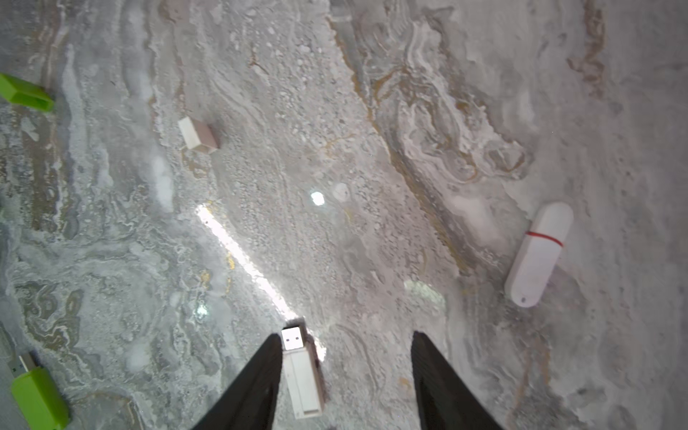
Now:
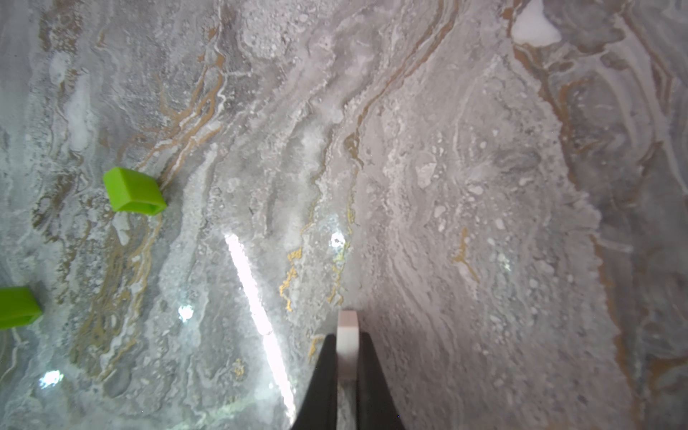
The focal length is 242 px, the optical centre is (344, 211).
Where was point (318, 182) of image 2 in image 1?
[150, 45]
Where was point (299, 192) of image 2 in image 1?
[140, 57]
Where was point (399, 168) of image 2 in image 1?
[198, 15]
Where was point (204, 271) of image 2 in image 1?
[97, 136]
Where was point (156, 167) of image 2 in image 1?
[35, 77]
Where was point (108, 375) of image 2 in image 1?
[63, 226]
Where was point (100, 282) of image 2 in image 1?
[31, 172]
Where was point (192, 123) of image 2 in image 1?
[47, 34]
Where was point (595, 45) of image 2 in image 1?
out of view
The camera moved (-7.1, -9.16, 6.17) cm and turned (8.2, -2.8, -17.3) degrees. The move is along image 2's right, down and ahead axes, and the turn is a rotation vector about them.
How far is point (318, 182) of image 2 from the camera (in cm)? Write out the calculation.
In image 1: (150, 45)
Lens distortion: small, but non-square pixels can throw off triangulation
Estimated depth ≈ 10.7 cm
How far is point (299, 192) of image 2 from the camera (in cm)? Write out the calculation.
In image 1: (140, 57)
Lens distortion: small, but non-square pixels can throw off triangulation
Estimated depth ≈ 10.8 cm
